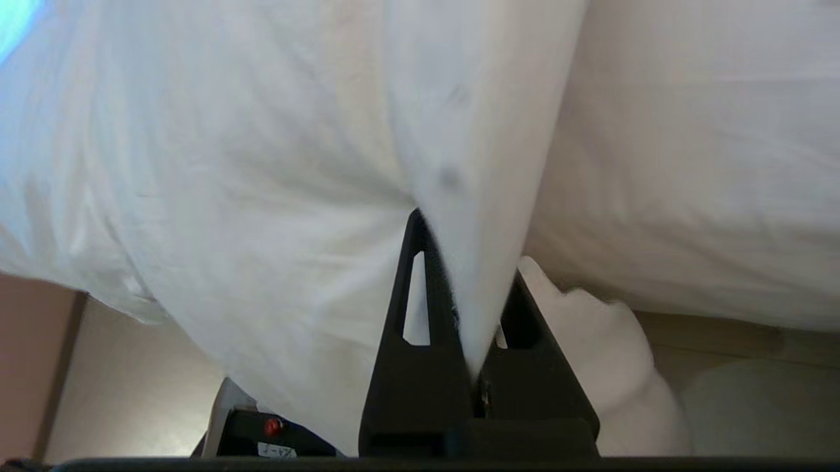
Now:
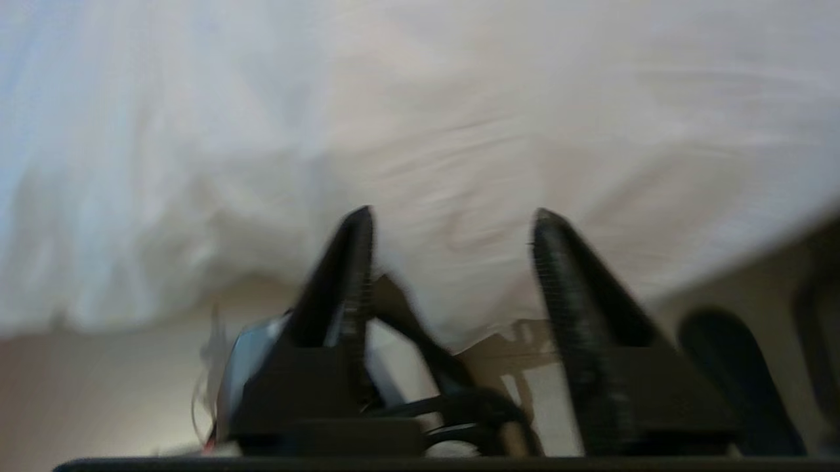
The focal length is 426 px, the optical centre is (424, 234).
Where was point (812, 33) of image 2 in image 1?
out of view
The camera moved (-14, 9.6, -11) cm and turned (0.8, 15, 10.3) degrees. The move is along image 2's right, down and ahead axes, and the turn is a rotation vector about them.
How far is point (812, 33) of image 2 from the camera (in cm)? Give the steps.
Match in image 1: out of view, so can't triangulate
Estimated depth ≈ 25.5 cm
